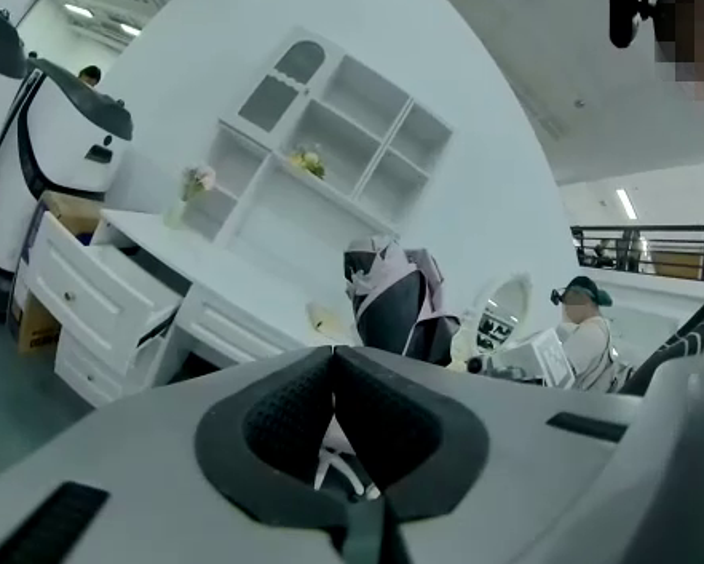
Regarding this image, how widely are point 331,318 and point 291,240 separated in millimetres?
488

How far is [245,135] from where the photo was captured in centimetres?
87.3

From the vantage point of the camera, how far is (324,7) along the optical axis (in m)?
0.952

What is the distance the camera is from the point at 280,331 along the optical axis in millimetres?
732

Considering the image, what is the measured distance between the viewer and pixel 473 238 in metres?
1.546

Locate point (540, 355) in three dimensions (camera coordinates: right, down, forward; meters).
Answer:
(0.179, 0.077, 0.206)

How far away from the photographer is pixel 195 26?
0.799 m

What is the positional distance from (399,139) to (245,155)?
908mm

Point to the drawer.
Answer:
(99,288)

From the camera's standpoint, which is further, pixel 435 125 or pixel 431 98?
pixel 431 98

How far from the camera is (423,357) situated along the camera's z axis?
0.196 metres

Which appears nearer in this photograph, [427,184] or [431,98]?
[427,184]

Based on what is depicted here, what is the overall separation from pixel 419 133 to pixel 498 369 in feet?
4.632

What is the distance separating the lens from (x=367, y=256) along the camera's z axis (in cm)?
22.7

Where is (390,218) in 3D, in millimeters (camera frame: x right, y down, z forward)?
(227, -366, 1362)

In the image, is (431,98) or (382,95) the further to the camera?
(431,98)

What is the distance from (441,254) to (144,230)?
1.547 m

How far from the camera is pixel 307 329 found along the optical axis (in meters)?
0.874
